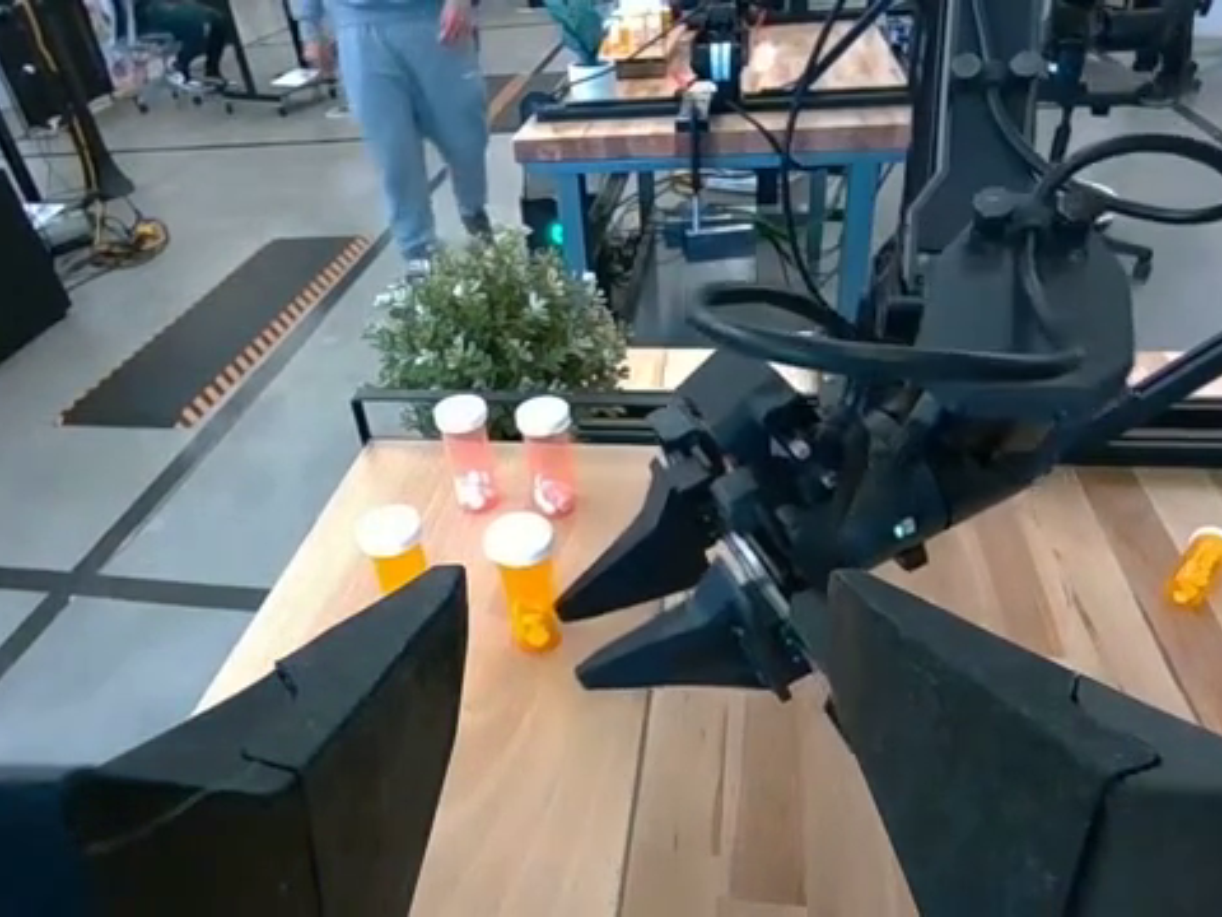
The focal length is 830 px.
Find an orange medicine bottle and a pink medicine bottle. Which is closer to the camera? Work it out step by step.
Orange medicine bottle: pixel (1213, 548), depth ≈ 53.8 cm
Pink medicine bottle: pixel (462, 408), depth ≈ 42.3 cm
Comparison: 42.3 < 53.8
Answer: pink medicine bottle
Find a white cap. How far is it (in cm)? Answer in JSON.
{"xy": [518, 543], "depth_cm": 33.3}
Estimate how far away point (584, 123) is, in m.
1.62
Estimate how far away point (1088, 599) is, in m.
0.55
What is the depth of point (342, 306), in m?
3.00
